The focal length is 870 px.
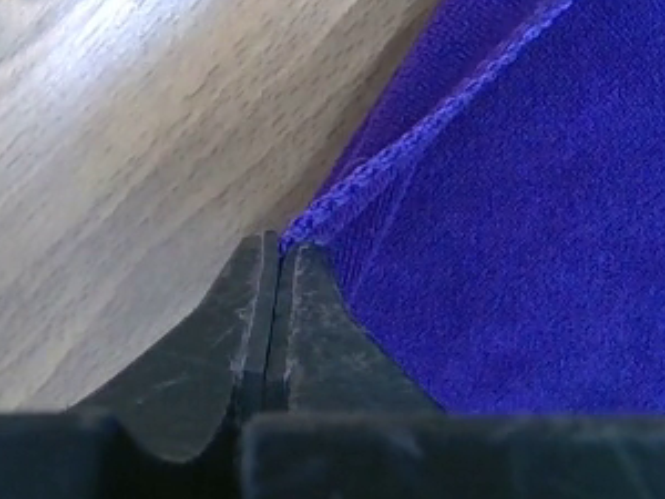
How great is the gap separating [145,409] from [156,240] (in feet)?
0.378

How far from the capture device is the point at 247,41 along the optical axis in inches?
6.98

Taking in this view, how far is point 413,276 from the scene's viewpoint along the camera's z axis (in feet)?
0.626

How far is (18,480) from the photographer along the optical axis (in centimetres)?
3.4

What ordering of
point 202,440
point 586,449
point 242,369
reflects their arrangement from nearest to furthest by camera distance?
point 586,449 → point 202,440 → point 242,369

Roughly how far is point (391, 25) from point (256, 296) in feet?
0.281

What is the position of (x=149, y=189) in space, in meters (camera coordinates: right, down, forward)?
(-0.040, -0.013, 0.187)

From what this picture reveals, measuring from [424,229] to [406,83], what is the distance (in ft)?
0.105

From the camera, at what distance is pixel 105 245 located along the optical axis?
0.191 metres

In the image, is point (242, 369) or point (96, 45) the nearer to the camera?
point (242, 369)

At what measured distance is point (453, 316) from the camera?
195mm

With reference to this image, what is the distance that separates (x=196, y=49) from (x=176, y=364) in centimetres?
10.1

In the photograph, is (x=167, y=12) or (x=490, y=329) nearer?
(x=167, y=12)

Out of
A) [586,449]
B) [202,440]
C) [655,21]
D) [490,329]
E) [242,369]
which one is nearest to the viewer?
[586,449]

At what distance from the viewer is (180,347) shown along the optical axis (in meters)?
0.098

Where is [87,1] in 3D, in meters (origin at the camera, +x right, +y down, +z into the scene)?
(-0.050, -0.051, 0.172)

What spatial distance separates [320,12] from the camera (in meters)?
0.176

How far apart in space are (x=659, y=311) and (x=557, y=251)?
0.093 feet

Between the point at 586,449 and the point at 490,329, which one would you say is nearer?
the point at 586,449

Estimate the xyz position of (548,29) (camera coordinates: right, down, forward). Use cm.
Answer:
(4.4, -4.4, 17.3)

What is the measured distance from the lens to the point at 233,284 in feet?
0.393

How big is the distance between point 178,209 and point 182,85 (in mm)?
27

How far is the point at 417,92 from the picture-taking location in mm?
176
